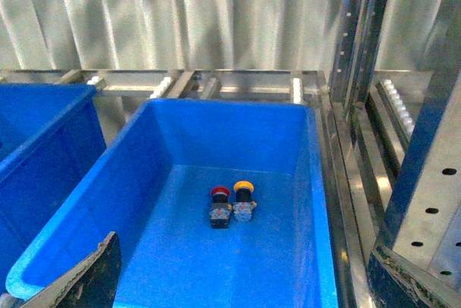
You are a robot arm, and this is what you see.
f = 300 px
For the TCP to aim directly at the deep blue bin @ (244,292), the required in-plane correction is 3.1 cm to the right and 30.9 cm down.
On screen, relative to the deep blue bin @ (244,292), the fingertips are higher.
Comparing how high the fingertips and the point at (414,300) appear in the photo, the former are higher.
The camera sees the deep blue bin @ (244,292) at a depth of 46.9 cm.
